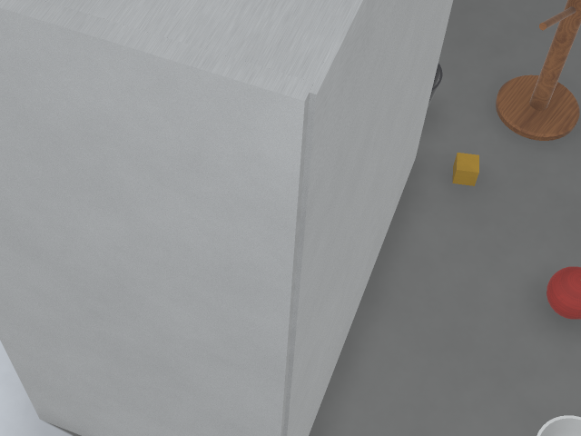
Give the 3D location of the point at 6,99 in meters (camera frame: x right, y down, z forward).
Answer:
(-0.160, -0.067, 0.507)

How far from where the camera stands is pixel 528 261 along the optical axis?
44.13 inches

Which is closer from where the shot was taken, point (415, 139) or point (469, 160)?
point (415, 139)

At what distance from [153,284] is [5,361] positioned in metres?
0.47

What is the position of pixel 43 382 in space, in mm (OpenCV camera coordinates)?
(-242, 161, 879)

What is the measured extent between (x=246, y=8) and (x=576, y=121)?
89.4 cm

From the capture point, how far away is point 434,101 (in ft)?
4.16

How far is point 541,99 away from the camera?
1229mm

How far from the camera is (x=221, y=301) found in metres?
0.60

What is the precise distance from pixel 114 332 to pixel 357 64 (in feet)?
1.08

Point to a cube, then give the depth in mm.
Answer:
(466, 169), 1163 mm

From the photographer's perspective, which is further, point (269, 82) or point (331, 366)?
point (331, 366)

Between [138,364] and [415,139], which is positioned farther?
[415,139]

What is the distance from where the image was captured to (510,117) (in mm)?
1238

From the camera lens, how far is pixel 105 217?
0.57 m

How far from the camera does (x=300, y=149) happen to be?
0.45m

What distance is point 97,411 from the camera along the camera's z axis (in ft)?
2.91

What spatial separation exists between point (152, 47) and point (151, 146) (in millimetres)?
73
